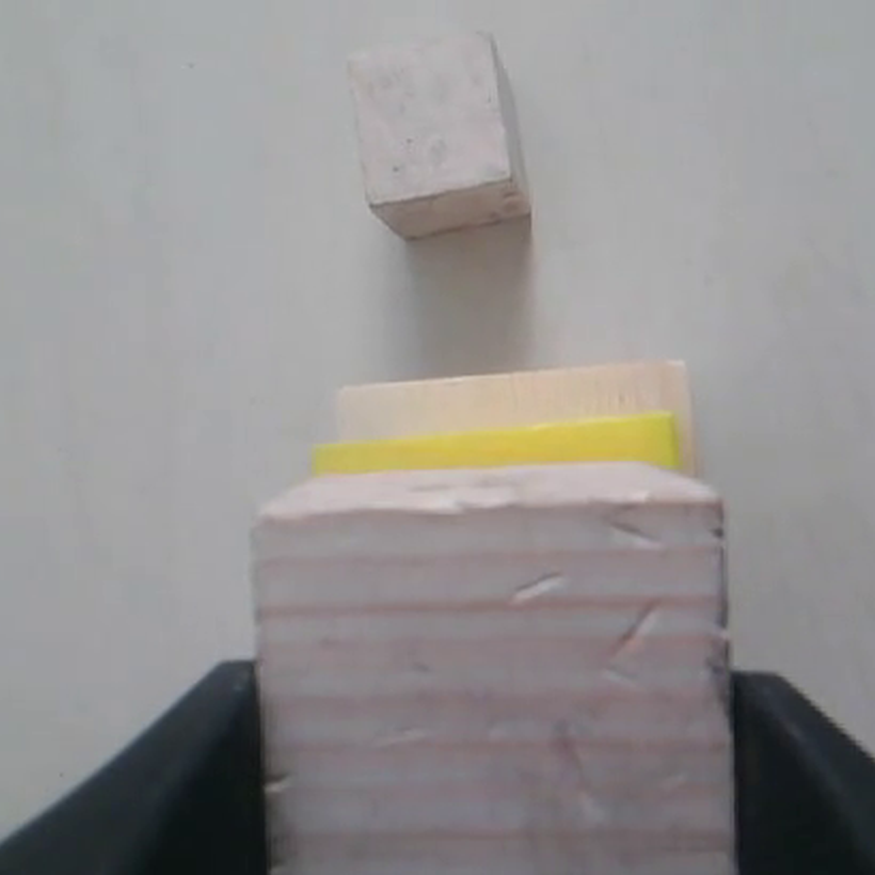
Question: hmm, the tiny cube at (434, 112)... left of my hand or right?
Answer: To center on the tiny cube at (434, 112), the arm must translate left.

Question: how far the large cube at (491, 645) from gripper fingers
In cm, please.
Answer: The Euclidean distance from the gripper fingertips to the large cube at (491, 645) is 1.4 cm.

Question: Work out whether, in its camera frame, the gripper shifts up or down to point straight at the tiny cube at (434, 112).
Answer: In my own camera frame, to point at the tiny cube at (434, 112) I have to go up.

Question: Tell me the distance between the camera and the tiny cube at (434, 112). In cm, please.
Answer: From where the picture was taken, the tiny cube at (434, 112) is about 27.2 cm away.

